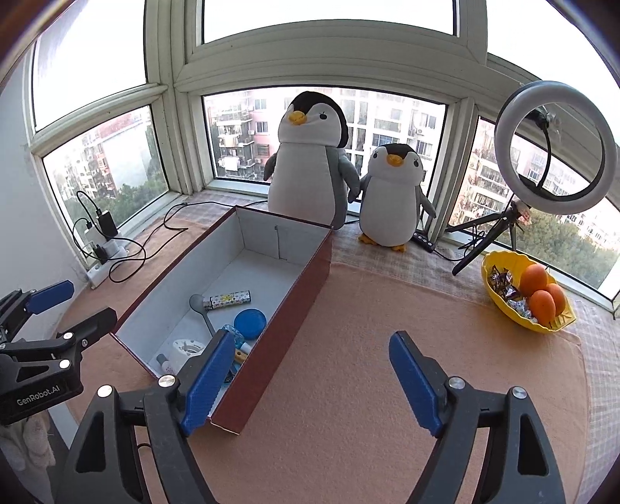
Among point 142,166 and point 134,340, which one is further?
point 142,166

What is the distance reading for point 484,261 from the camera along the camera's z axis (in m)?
0.395

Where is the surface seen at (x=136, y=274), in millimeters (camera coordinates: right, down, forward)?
(-385, 11, 426)

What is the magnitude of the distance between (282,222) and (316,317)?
0.165 m

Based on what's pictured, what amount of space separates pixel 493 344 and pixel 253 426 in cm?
40.4

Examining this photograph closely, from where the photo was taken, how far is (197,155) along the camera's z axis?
61.1cm

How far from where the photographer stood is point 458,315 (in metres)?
0.364

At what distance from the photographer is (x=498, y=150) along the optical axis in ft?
0.828

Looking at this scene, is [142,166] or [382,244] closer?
[382,244]

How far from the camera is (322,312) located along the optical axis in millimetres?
374

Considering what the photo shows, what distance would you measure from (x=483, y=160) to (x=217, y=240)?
565 millimetres

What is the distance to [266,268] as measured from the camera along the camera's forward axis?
44.2 centimetres

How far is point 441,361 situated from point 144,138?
0.877 m

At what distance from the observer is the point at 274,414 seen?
26.0cm

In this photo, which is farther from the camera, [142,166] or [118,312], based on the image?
[142,166]

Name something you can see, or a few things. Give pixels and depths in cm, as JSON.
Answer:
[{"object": "tripod", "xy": [492, 236], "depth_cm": 37.7}]

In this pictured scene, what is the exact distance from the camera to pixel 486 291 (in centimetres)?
40.3

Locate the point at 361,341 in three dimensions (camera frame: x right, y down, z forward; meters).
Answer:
(0.074, 0.107, 0.337)
